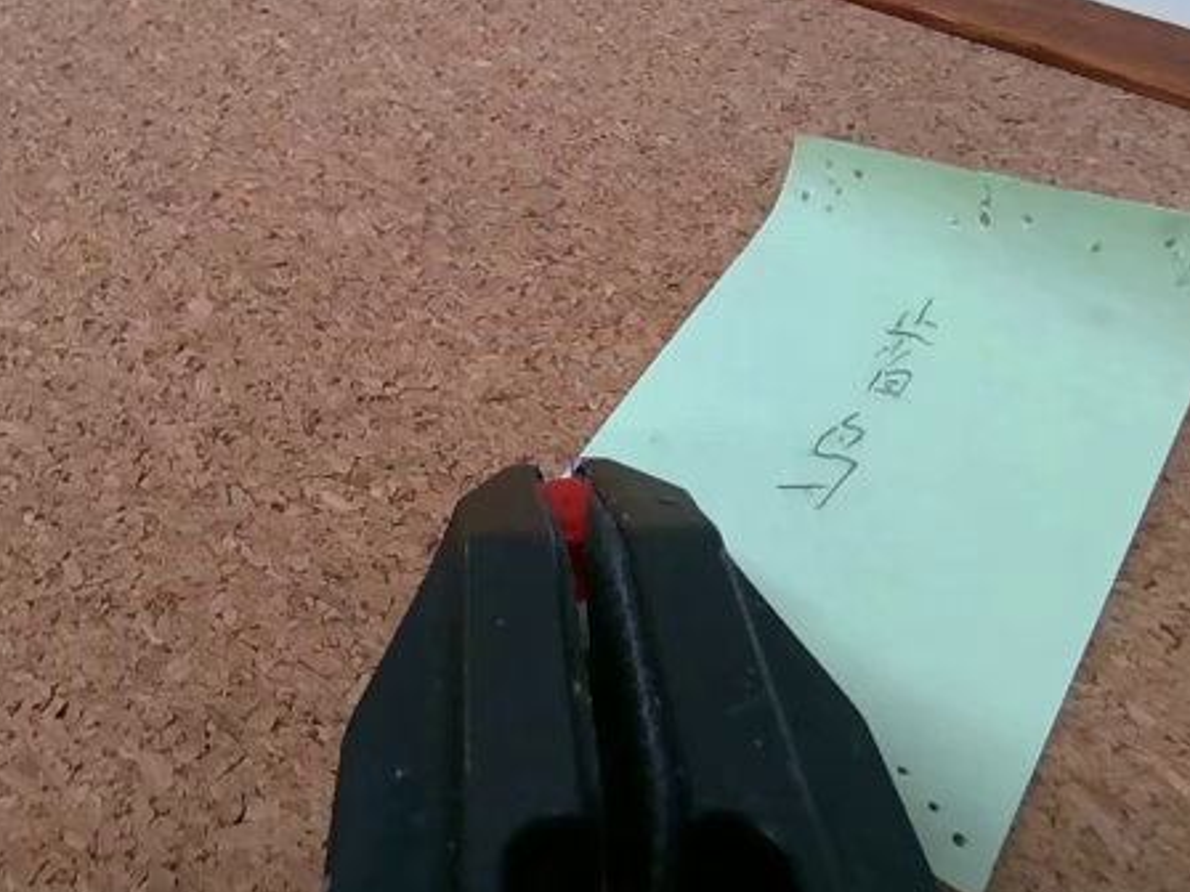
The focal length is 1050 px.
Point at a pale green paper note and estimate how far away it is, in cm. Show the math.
Location: (920, 404)
Opposite edges: (651, 366), (1120, 566)
Span in pixels = sqrt((1120 - 651)^2 + (566 - 366)^2) = 510 px
Physical span: about 5.4 cm
Depth = focal length * physical span / span in pixels = 1050 * 5.4 / 510 = 11.1 cm
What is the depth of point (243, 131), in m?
0.152
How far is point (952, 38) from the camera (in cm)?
17.1
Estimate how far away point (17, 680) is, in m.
0.100
